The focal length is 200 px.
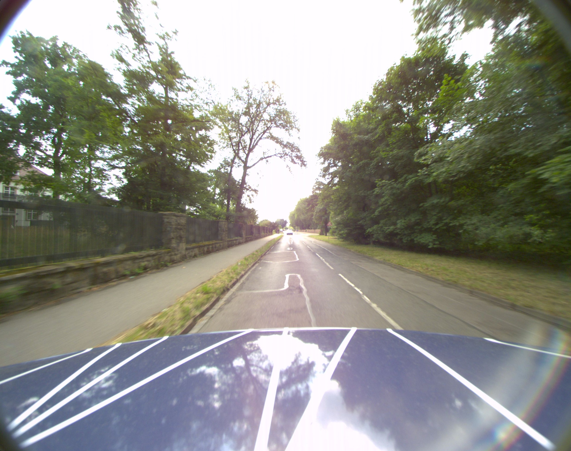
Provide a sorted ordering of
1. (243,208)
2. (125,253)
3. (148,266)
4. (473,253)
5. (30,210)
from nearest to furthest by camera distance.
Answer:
(30,210), (125,253), (148,266), (473,253), (243,208)

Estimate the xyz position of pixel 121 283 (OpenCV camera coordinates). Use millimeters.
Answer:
(-4529, 1521, 5493)

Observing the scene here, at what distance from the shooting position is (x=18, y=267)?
141 inches

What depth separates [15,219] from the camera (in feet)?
11.5

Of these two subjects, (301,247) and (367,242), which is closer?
(301,247)

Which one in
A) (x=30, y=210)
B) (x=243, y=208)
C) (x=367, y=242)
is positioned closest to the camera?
(x=30, y=210)

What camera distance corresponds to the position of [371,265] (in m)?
10.8

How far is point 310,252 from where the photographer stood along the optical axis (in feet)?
50.4

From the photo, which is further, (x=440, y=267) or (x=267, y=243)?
(x=267, y=243)

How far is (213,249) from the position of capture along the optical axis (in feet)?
39.8

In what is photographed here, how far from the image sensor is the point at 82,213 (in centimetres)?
468

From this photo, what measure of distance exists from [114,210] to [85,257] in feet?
29.9

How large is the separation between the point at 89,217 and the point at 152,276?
103 inches

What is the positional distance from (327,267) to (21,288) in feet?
28.4

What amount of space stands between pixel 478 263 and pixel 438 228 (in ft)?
8.20

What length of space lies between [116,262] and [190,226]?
4431 millimetres

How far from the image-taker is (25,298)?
345 centimetres

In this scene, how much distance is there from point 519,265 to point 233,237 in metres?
17.4

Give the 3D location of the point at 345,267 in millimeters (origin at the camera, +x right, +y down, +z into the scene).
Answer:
(2758, 1857, 9308)

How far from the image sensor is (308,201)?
198 feet

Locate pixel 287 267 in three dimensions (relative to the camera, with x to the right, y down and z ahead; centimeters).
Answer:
(4, 184, 927)

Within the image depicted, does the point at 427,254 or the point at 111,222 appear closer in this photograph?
the point at 111,222

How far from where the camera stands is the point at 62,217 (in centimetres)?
428
